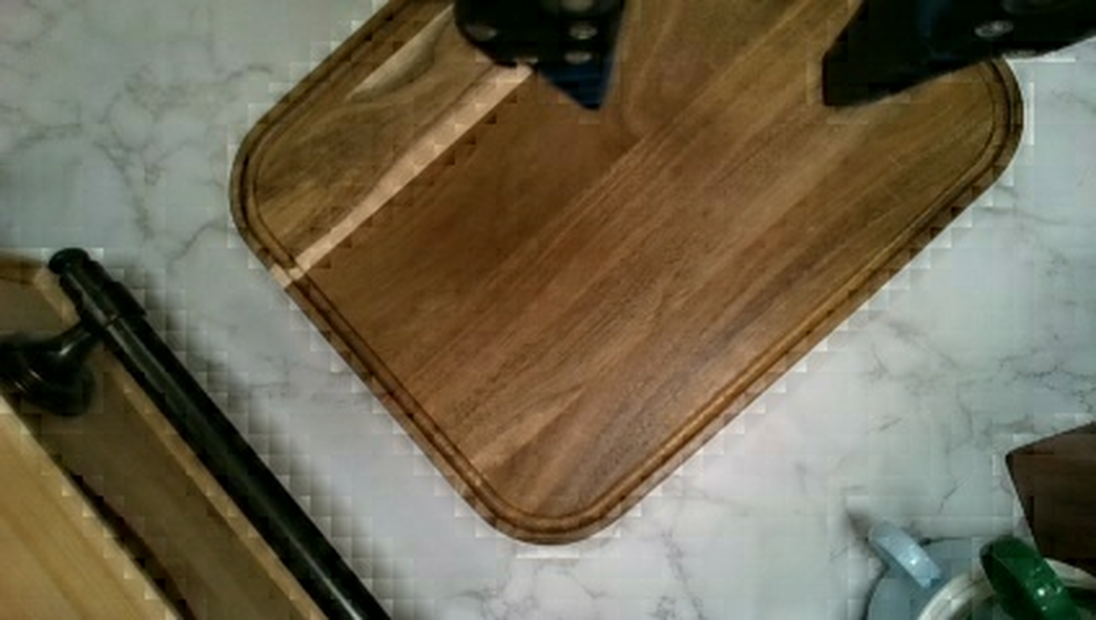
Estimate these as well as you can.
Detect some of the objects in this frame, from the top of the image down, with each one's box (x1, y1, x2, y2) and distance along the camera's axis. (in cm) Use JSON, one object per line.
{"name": "wooden cutting board", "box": [233, 0, 1021, 542], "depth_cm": 45.4}
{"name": "wooden drawer", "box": [0, 258, 323, 620], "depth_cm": 36.8}
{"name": "wooden cutting board", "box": [1008, 424, 1096, 574], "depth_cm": 42.2}
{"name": "green handled mug", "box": [980, 537, 1080, 620], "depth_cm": 29.4}

